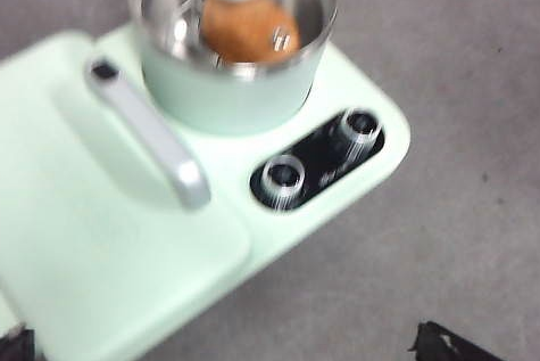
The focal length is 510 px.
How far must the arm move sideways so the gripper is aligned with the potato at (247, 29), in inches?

Roughly 0.6in right.

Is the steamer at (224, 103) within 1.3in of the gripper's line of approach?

yes

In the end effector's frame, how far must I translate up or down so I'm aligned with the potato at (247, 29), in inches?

The gripper should go 2.6in up.

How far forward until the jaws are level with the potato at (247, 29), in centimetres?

Close to 30.3cm.

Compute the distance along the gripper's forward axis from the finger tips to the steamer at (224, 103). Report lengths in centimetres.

29.1cm along the approach axis.

